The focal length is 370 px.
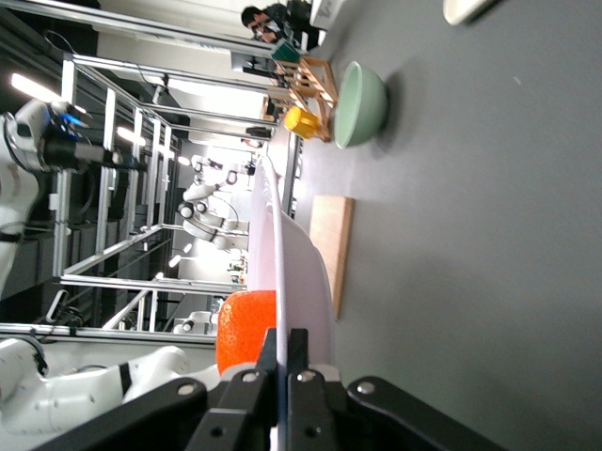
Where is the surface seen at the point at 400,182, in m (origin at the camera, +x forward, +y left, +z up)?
(0.483, -0.128, 0.059)

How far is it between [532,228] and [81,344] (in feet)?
5.112

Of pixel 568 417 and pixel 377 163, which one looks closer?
pixel 568 417

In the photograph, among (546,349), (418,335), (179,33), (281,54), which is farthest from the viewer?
(179,33)

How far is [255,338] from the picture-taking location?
202 millimetres

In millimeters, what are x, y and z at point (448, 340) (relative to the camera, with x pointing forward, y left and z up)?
(336, -134, -106)

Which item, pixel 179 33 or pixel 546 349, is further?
pixel 179 33

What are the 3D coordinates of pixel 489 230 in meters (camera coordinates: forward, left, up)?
(0.297, -0.152, -0.003)

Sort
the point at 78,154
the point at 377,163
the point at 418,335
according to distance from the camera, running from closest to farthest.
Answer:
the point at 418,335 → the point at 377,163 → the point at 78,154

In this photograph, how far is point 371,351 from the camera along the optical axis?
518 millimetres

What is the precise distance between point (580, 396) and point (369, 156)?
47.4cm

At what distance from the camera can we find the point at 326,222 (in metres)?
0.821

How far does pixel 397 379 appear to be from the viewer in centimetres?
42.6

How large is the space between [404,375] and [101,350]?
51.19 inches

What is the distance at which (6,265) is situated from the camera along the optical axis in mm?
727

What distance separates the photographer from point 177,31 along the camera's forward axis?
4.361 feet

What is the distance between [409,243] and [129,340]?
132.8 cm

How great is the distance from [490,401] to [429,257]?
0.497ft

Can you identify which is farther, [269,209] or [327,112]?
[327,112]

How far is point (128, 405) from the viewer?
0.104 metres

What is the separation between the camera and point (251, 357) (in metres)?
0.198

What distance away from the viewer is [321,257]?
0.628 ft

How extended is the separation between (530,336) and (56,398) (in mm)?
830
